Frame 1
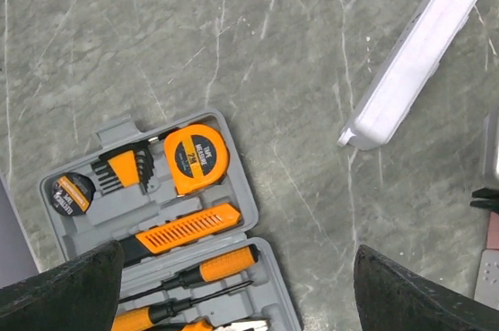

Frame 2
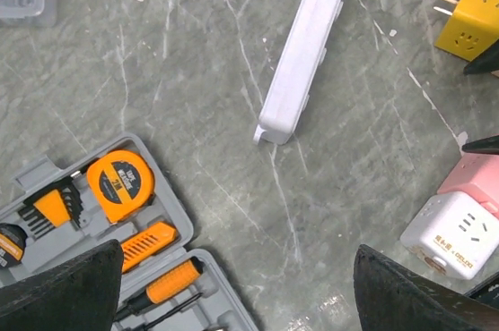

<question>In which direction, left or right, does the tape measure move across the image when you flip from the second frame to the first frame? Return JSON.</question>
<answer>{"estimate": "right"}</answer>
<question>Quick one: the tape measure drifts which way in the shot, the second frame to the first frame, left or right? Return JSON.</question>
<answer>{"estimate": "right"}</answer>
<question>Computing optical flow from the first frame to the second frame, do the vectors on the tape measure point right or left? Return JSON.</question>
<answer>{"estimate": "left"}</answer>
